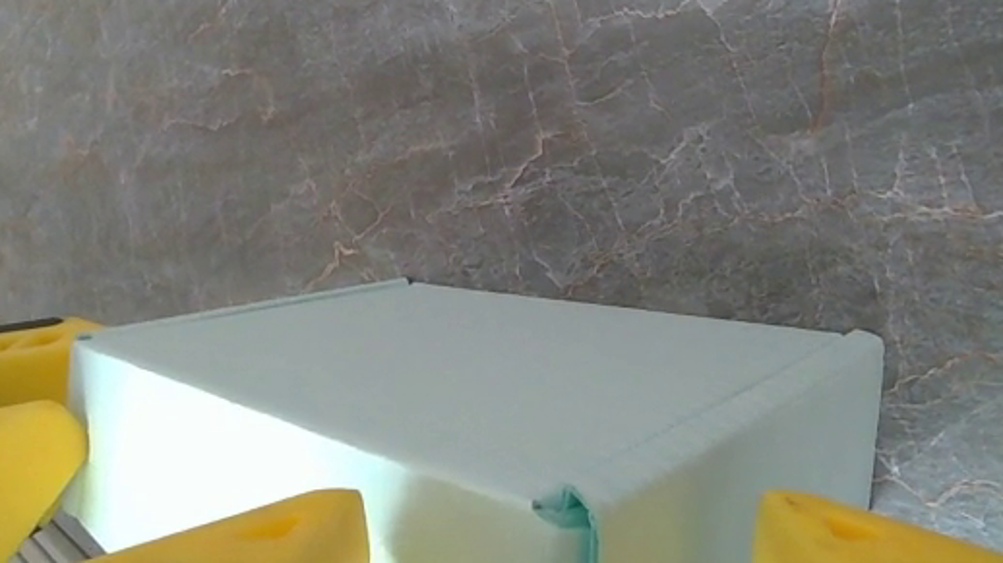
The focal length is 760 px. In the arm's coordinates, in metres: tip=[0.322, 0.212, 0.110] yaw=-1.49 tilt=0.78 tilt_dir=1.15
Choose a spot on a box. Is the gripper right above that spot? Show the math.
Box: pixel (494, 401)
Going straight down, the gripper lands at: (560, 523)
Offset right in the image: about -0.029 m
Offset up in the image: about 0.005 m
Image right, in the arm's axes = (cos(yaw), sin(yaw)) = (cos(-1.49), sin(-1.49)) = (0.081, -0.997)
Image up, in the arm's axes = (-sin(yaw), cos(yaw)) = (0.997, 0.081)
Move = offset right * image right + offset up * image up = -0.029 * (0.081, -0.997) + 0.005 * (0.997, 0.081) = (0.003, 0.029) m
Target = tip + move = (0.322, 0.212) + (0.003, 0.029) = (0.325, 0.241) m
Distance to move = sqrt(0.003^2 + 0.029^2) = 0.029 m
Lined up (within 0.02 m)? 0.029 >= 0.02, so no
